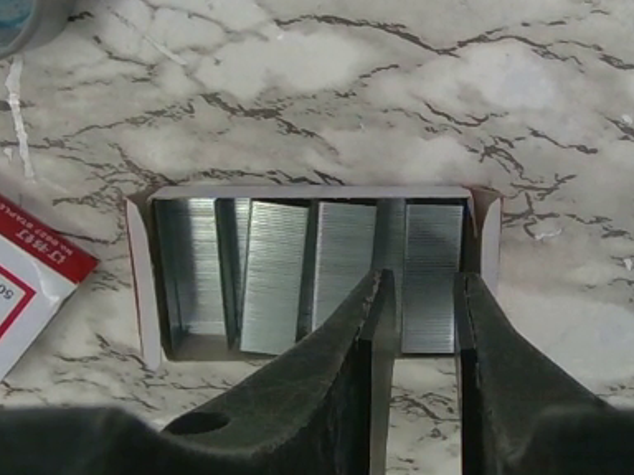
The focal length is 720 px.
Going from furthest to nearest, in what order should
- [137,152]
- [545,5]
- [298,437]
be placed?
[137,152] → [545,5] → [298,437]

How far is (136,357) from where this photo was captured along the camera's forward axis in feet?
0.596

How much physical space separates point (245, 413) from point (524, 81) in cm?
9.8

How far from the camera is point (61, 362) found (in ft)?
0.604

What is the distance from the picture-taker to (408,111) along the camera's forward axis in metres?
0.152

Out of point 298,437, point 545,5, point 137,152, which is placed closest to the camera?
point 298,437

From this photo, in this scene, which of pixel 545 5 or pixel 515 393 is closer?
pixel 515 393

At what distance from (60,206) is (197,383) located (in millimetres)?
52

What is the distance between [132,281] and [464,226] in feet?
0.250

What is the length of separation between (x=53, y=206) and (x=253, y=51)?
0.056 metres

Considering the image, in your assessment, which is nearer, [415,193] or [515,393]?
[515,393]

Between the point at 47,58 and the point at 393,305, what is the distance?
87mm

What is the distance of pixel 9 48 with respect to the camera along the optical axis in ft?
0.456

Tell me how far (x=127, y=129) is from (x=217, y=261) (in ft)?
0.111

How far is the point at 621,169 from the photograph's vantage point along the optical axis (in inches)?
5.96

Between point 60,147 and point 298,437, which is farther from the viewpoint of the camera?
point 60,147

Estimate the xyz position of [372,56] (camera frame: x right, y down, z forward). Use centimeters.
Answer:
(1.2, -3.8, 14.8)

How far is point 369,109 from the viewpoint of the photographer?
153 mm

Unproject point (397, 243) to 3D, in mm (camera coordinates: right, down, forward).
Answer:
(18, 1, 158)

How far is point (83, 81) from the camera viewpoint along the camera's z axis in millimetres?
157

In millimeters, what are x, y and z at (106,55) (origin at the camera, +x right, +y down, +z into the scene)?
(-42, -37, 154)

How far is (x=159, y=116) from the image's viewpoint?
0.518ft

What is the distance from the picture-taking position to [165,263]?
0.168 meters
